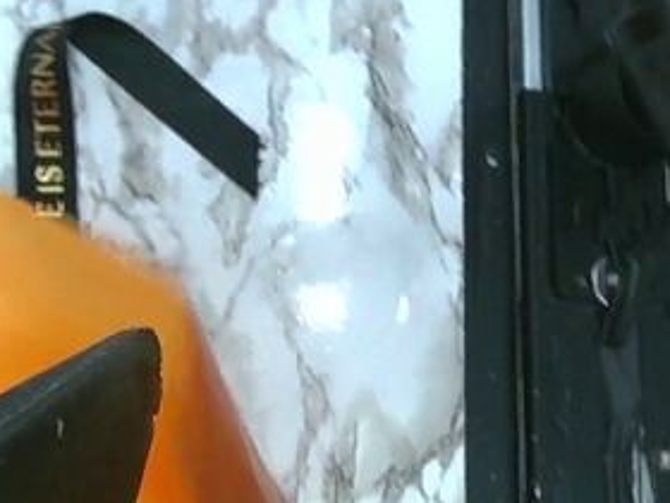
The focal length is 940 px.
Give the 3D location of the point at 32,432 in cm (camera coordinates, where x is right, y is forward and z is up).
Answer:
(-3.4, 11.0, -2.0)

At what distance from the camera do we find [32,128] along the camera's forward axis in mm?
416

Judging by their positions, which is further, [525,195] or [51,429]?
[525,195]

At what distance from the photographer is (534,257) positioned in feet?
1.556

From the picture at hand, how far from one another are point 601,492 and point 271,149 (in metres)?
0.238

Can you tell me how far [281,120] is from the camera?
1.475ft

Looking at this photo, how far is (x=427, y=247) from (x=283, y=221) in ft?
0.236

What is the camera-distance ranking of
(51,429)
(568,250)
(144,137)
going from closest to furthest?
(51,429) → (144,137) → (568,250)

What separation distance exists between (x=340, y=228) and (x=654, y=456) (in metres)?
0.203

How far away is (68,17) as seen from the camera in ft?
1.410

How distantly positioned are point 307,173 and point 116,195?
0.087m

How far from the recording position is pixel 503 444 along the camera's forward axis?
458mm

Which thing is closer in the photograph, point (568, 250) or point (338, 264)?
point (338, 264)

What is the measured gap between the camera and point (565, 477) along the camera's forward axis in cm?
46.4

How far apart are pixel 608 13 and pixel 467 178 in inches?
5.06

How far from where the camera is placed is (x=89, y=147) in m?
0.424

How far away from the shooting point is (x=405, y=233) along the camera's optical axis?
458 mm

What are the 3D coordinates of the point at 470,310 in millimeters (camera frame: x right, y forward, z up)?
(68, 463, -29)

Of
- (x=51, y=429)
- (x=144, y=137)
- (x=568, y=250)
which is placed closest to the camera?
(x=51, y=429)

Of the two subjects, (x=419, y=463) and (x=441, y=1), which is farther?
(x=441, y=1)

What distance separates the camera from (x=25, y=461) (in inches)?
4.30

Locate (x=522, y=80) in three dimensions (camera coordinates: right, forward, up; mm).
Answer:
(100, 488, 91)

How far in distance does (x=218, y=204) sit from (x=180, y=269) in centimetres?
3.4
